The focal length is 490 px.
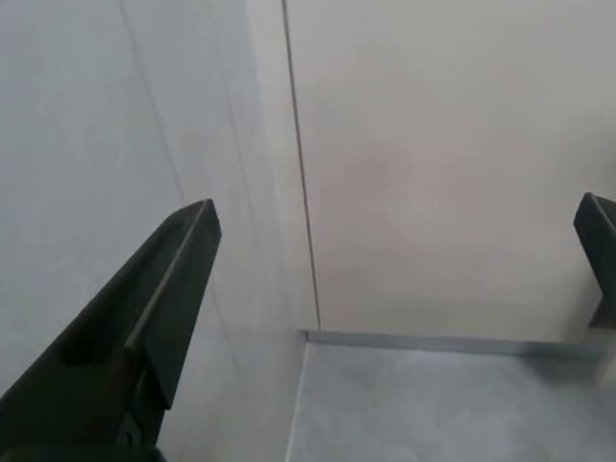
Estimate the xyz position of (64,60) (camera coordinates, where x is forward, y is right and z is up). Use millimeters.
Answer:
(213, -100, 71)

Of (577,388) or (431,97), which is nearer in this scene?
(431,97)

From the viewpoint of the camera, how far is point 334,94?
1.554ft

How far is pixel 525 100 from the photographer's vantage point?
0.448 m

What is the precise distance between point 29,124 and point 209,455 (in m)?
0.301

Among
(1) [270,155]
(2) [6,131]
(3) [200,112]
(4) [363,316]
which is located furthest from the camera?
(4) [363,316]

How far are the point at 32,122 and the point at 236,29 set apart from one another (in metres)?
0.253

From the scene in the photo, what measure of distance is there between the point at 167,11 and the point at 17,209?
0.158 m

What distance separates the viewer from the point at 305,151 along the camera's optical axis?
1.732ft

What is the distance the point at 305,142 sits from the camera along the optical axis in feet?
1.707

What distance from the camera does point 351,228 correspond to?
597 mm

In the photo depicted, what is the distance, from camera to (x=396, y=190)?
0.545 metres

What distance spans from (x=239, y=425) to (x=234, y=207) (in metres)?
0.207

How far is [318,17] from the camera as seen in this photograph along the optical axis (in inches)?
16.64

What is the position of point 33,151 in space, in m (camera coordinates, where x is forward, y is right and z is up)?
(0.200, -0.105, 0.031)

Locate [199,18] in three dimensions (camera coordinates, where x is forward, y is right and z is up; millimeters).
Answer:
(337, -72, 142)

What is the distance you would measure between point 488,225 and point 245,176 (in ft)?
0.966

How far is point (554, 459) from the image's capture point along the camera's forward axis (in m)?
0.623

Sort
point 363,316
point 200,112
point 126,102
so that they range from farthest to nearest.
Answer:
point 363,316
point 200,112
point 126,102

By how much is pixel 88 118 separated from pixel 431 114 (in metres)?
0.334

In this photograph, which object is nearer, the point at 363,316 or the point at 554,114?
the point at 554,114

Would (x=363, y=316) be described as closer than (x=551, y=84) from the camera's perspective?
No

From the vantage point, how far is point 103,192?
24.5 cm
